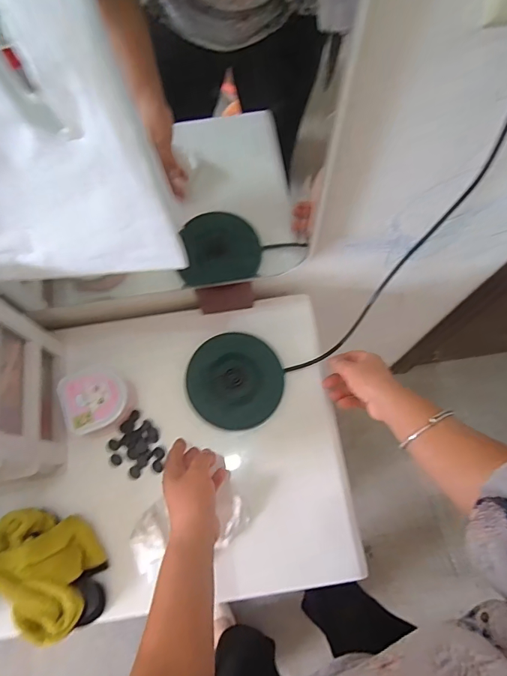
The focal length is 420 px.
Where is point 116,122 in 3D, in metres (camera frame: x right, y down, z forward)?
(-0.088, -0.138, 0.271)

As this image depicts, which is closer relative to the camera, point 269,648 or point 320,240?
point 320,240

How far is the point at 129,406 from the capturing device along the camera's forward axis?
0.611m

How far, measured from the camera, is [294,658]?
1111mm

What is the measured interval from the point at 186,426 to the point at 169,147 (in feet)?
1.342

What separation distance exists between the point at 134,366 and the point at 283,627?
0.939 m

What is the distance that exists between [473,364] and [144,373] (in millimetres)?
1009

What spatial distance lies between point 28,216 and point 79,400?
280mm

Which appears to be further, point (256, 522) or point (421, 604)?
point (421, 604)

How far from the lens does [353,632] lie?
0.750 meters

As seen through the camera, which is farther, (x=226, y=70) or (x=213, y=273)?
(x=226, y=70)

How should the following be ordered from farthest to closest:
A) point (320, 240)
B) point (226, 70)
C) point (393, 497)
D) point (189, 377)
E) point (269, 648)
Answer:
1. point (393, 497)
2. point (269, 648)
3. point (226, 70)
4. point (189, 377)
5. point (320, 240)

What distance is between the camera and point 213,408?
1.964 feet

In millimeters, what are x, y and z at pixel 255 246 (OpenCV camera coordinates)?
(3, -147, 677)

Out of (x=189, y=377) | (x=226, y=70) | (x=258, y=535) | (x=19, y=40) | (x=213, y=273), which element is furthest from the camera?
(x=226, y=70)

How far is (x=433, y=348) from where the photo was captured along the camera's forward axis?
1123 mm

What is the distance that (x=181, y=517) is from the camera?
0.426 metres

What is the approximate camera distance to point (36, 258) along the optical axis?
415 mm

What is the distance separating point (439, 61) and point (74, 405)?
54.2 cm

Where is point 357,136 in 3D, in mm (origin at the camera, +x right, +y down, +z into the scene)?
(93, -181, 378)

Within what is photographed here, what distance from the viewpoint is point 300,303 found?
696mm

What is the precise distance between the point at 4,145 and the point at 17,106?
0.038 meters

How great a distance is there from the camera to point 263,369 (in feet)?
2.022
